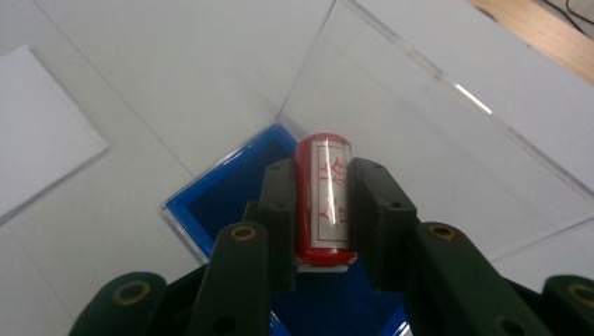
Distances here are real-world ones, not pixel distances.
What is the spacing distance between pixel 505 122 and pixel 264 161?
19.4cm

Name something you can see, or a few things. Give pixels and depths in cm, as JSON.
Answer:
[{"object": "red stamp", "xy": [322, 200], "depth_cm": 9.0}]

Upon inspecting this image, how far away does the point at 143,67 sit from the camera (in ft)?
0.72

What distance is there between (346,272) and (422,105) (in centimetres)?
14.3

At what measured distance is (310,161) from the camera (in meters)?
0.10

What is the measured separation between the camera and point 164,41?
0.23m

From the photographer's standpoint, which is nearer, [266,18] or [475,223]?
[475,223]

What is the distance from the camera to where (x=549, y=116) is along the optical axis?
24.6cm

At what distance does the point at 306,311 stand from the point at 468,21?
289mm

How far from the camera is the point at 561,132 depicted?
24.1 cm

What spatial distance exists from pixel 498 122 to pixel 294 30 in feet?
0.58

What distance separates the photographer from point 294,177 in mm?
96

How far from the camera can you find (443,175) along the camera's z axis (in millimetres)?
212

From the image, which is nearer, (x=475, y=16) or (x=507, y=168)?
(x=507, y=168)

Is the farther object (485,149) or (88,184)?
(485,149)

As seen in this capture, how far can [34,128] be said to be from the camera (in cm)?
18.9

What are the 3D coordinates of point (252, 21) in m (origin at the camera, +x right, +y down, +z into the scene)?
(-0.036, -0.120, 0.249)

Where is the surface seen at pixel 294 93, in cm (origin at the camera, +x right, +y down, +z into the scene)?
(-0.1, -5.5, 22.4)
